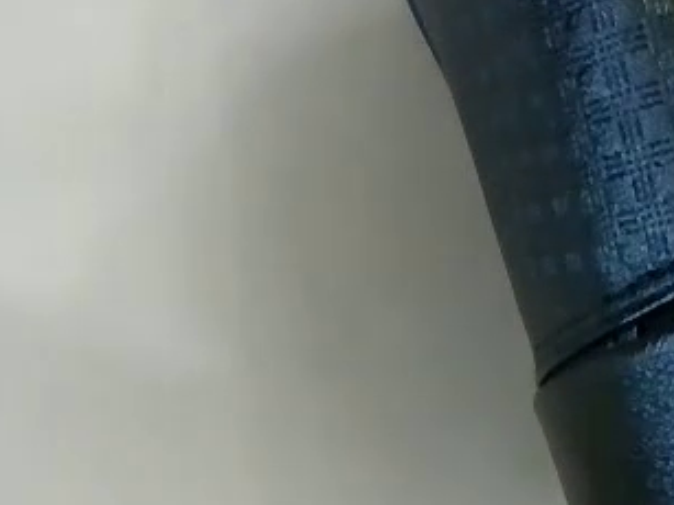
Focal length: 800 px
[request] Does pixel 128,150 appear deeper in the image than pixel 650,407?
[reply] Yes
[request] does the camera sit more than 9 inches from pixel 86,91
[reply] No
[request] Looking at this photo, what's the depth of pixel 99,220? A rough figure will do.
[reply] Approximately 6 inches
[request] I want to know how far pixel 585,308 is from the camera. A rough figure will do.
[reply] Approximately 3 inches
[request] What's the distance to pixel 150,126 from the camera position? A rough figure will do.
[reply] Approximately 6 inches
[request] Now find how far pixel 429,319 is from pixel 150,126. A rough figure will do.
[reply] Approximately 3 inches
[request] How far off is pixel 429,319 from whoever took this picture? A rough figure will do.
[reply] Approximately 6 inches
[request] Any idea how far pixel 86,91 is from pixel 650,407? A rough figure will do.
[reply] Approximately 5 inches
